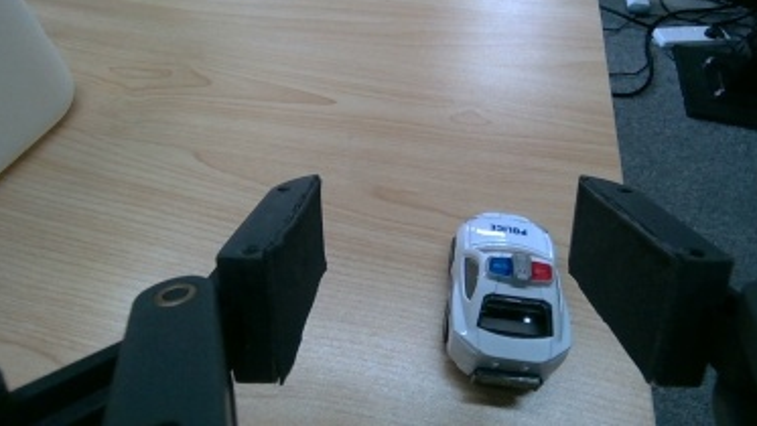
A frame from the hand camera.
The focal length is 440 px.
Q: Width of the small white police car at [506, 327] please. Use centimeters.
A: Around 3.7 centimeters
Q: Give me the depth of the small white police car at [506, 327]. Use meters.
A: Around 0.143 meters
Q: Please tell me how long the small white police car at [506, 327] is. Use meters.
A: Around 0.064 meters
